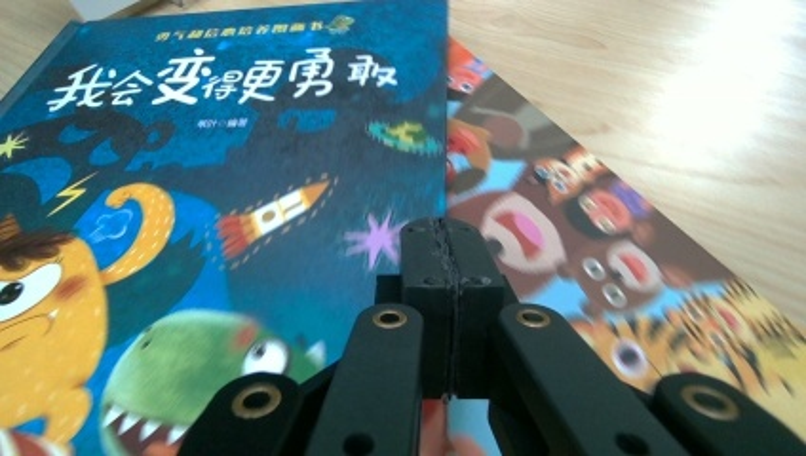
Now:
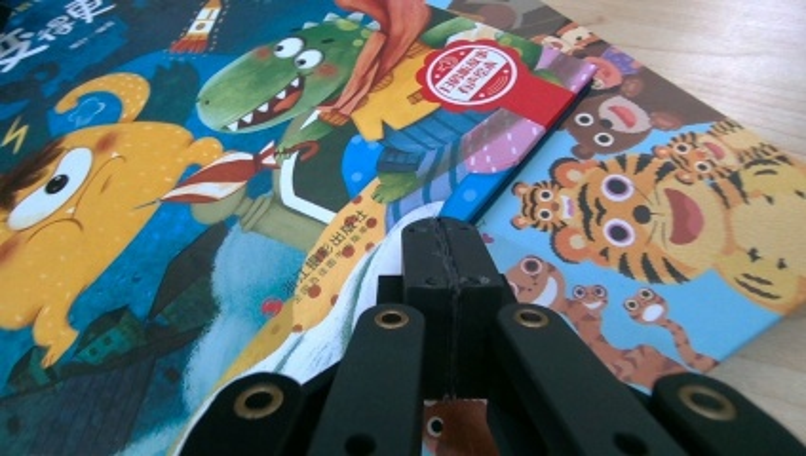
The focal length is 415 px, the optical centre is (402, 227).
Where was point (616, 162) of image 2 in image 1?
[628, 326]
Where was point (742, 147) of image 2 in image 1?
[757, 319]
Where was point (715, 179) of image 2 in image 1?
[732, 358]
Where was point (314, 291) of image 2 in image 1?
out of view
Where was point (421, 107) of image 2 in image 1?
hidden
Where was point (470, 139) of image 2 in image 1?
hidden
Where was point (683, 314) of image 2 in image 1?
out of view
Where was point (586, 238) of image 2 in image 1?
hidden
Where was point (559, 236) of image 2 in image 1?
hidden
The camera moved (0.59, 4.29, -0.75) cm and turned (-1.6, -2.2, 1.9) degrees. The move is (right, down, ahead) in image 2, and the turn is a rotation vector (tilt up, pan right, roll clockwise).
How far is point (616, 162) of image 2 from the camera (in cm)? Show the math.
In image 1: (628, 326)
Lens distortion: small
With the camera's turn undone = (628, 326) rotated by (1.6, 2.2, -1.9) degrees = (651, 308)
Parallax in y = 308 - 162 = 146 px
Pixels from centre = 308 - 227 = 81 px
Depth = (focal length * move down - pixels from centre * move ahead) / parallax = (415 * 4.29 - 81 * (-0.75)) / 146 = (1780.35 - (-60.75)) / 146 = 1841.1 / 146 = 12.6 cm
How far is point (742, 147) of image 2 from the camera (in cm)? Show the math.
In image 1: (757, 319)
Lens distortion: small
With the camera's turn undone = (757, 319) rotated by (1.6, 2.2, -1.9) degrees = (786, 297)
Parallax in y = 297 - 147 = 150 px
Pixels from centre = 297 - 227 = 70 px
Depth = (focal length * move down - pixels from centre * move ahead) / parallax = (415 * 4.29 - 70 * (-0.75)) / 150 = (1780.35 - (-52.5)) / 150 = 1832.85 / 150 = 12.2 cm
